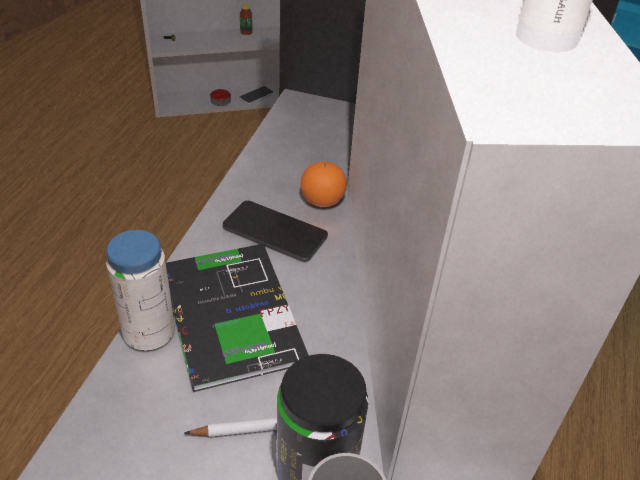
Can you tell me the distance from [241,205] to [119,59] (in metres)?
2.332

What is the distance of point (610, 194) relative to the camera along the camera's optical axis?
467mm

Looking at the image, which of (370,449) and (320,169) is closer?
(370,449)

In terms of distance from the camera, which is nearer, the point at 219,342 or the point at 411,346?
the point at 411,346

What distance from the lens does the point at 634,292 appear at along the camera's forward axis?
2201mm

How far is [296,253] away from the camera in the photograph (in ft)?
3.255

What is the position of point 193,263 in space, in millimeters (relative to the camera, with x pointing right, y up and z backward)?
(-177, -33, -962)

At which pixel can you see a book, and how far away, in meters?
(232, 317), 0.893 meters

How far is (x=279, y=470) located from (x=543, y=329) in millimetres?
326

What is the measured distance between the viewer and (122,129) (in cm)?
272.1

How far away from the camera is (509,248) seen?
498 millimetres

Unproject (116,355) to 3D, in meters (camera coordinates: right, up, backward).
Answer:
(-0.253, -0.144, -0.856)

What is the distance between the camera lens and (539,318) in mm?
554

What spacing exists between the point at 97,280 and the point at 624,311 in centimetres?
163.8

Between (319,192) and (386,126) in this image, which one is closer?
(386,126)

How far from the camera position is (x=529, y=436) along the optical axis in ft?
2.228

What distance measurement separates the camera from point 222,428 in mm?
774

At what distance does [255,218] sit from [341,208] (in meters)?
0.139
